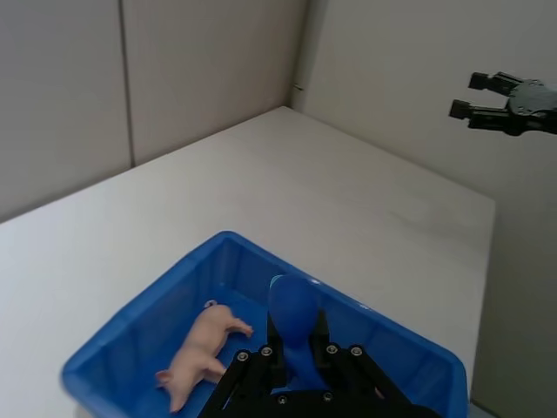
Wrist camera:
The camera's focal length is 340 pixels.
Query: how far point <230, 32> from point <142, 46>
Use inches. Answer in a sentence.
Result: The direct distance between point <230, 32> and point <142, 46> works out to 6.8 inches.
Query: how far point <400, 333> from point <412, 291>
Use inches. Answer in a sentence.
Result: The direct distance between point <400, 333> and point <412, 291> works out to 5.9 inches.
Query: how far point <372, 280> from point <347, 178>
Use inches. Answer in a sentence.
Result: The direct distance between point <372, 280> and point <347, 178> works out to 9.1 inches.
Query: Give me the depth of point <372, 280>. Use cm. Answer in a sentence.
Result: From where the picture was taken, point <372, 280> is about 41.8 centimeters away.
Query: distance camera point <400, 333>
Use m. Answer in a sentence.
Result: Point <400, 333> is at a depth of 0.279 meters.
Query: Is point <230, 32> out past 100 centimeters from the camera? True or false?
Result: False
